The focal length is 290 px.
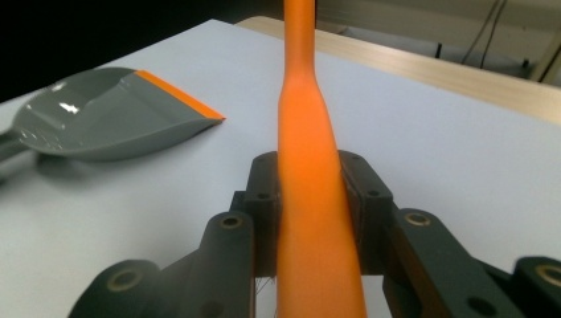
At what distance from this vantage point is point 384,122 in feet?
0.853

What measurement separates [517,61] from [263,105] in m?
1.275

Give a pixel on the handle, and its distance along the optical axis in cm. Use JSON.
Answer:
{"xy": [311, 199], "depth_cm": 8.4}

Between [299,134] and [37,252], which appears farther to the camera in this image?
[37,252]

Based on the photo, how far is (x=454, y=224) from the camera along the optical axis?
0.182 metres

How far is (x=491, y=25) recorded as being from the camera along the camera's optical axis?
1.059 m

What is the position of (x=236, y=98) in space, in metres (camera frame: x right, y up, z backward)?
(-0.048, 0.065, -0.315)

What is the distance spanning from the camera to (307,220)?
8.0cm

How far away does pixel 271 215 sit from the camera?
0.076 metres

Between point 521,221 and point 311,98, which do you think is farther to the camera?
point 521,221

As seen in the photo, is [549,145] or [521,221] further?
[549,145]

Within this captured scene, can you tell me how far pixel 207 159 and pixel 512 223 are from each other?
22.3 centimetres

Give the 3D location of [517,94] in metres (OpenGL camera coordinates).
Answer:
(0.249, 0.067, -0.299)

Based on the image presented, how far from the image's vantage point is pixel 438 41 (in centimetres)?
120.9

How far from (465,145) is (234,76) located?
0.254 metres

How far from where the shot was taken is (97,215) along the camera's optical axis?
0.216 meters

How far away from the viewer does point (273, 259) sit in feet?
0.257

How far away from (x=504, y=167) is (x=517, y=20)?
117.6cm
